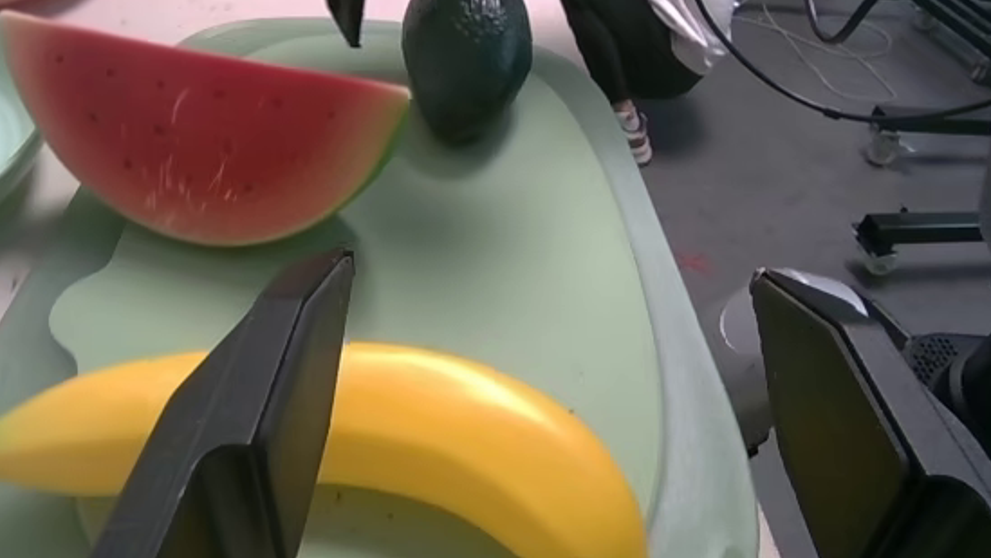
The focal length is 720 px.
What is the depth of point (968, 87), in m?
2.018
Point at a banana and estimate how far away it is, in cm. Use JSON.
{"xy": [367, 434], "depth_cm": 15.9}
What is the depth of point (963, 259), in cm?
145.0
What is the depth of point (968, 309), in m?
1.342
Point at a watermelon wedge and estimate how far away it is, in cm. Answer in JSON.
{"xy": [206, 134], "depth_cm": 20.6}
